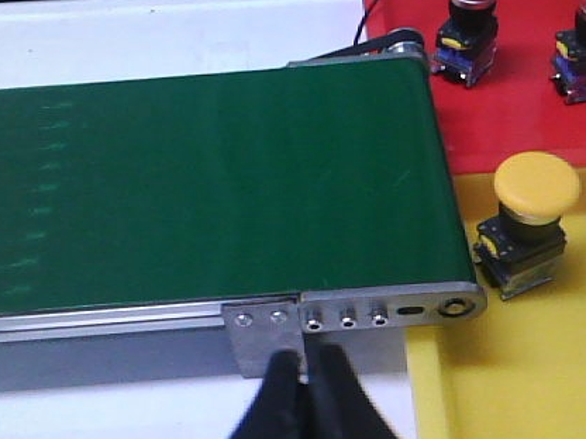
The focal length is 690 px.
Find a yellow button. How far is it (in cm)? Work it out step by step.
Pixel: (535, 183)
Endpoints: (509, 158), (563, 211)
Span in the image = √((563 - 509)² + (211 - 158)²) = 76 px
True span ≈ 3.5 cm
Distance = focal length · true span / span in the image = 690 · 3.5 / 76 = 31.8 cm
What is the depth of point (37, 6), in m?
0.562
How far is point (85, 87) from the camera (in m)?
0.386
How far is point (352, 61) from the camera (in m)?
0.388
